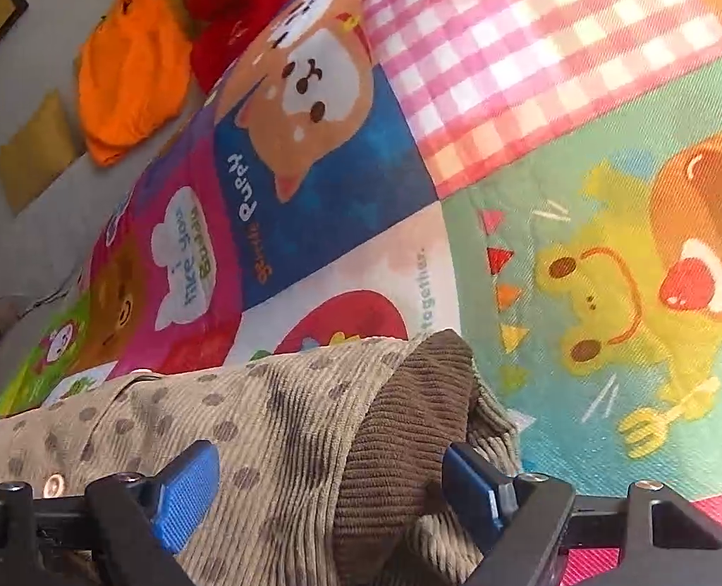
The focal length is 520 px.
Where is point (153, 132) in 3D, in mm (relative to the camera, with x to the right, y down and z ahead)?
(-459, -366, 1077)

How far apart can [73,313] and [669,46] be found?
0.832 meters

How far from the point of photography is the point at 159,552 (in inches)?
2.52

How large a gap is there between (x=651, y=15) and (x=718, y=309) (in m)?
0.161

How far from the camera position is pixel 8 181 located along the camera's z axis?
142.3cm

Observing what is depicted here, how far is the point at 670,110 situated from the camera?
211 mm

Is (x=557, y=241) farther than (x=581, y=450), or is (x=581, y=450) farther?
(x=557, y=241)

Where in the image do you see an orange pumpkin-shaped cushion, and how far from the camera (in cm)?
(132, 77), 104.6 cm

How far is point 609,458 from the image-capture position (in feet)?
0.559

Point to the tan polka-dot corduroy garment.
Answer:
[252, 415]

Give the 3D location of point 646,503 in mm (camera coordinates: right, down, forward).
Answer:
(51, 36, 78)

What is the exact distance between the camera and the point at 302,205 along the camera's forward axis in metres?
0.381

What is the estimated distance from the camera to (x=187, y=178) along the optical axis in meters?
0.507

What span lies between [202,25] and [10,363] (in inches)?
38.13

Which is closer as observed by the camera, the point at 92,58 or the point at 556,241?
the point at 556,241

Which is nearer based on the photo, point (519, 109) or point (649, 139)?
point (649, 139)

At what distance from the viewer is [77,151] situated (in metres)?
1.318

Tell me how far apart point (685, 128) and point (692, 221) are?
0.049m

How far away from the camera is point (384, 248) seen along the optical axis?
325 mm

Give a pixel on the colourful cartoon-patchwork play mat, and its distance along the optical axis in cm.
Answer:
(639, 203), 21.3 cm
